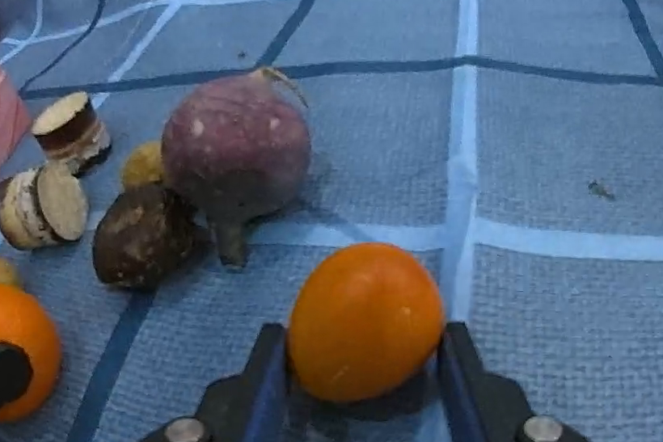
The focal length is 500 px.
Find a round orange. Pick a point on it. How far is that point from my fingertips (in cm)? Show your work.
Where the fingertips would meet: at (363, 349), depth ≈ 12.9 cm
Round orange: at (367, 317), depth ≈ 10.3 cm
Ahead = object depth − fingertip depth = 10.3 − 12.9 = -2.6 cm
Right of the fingertips ≈ 0.1 cm
Down from the fingertips ≈ -1.4 cm
Total distance = √(ahead² + right² + down²) = √((-2.6)² + 0.1² + (-1.4)²) = 3.0 cm
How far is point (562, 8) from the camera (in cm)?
25.2
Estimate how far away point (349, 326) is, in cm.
10.4
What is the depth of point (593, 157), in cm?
17.1
